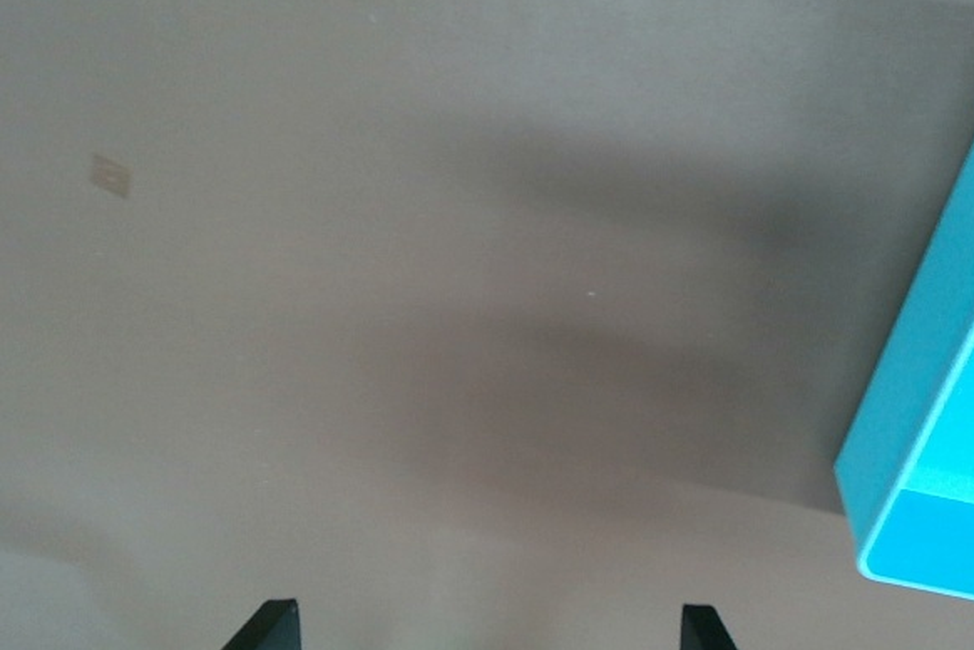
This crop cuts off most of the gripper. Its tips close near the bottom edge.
After going 200 millimeters forward, am I still short of the blue box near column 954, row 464?
(a) Yes
(b) No
-> a
Does the end effector need a leftward or rightward shift to align with the blue box?
(a) left
(b) right
-> b
